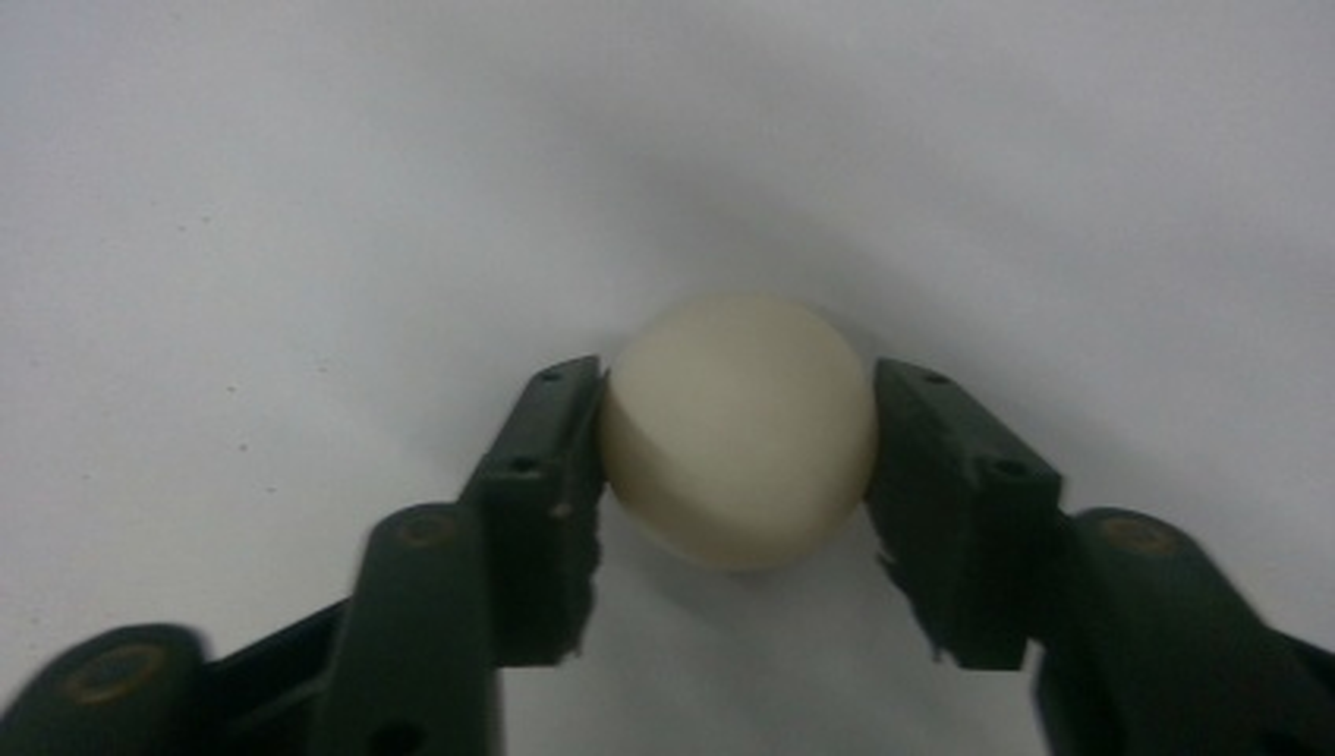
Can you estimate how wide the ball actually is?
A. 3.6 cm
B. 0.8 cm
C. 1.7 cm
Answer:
A
